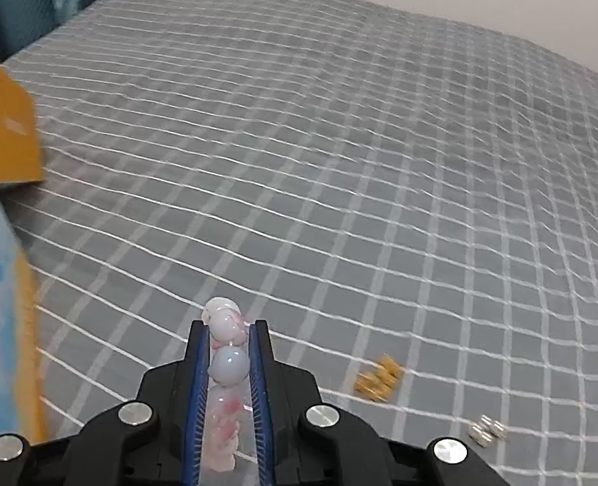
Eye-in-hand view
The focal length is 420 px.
For pixel (338, 441) versus pixel (529, 403), closer to the camera is pixel (338, 441).
Pixel (459, 338) is at a depth of 14.5 in.
In the real scene, pixel (529, 403) and pixel (547, 294) are separated by 6.0 in, point to point.
Looking at pixel (518, 477) and pixel (547, 294), the camera sits closer to pixel (518, 477).
The segment joining pixel (208, 241) and pixel (397, 95) has a length of 18.4 in.
